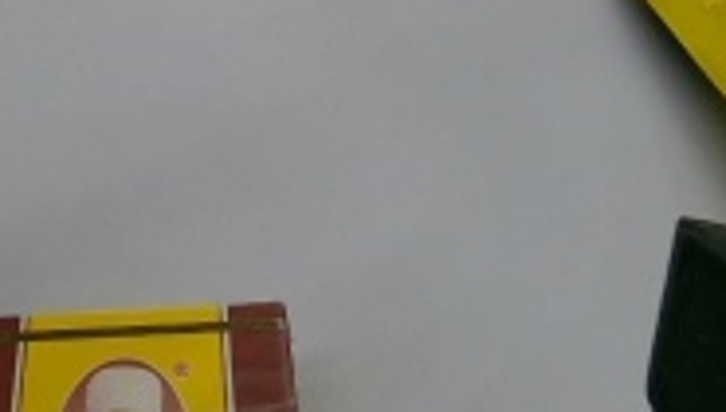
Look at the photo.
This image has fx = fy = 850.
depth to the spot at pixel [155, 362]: 14.1 cm.
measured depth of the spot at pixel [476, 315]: 18.3 cm.
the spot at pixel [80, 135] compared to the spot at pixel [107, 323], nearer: The spot at pixel [107, 323].
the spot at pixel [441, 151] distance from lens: 21.1 cm.
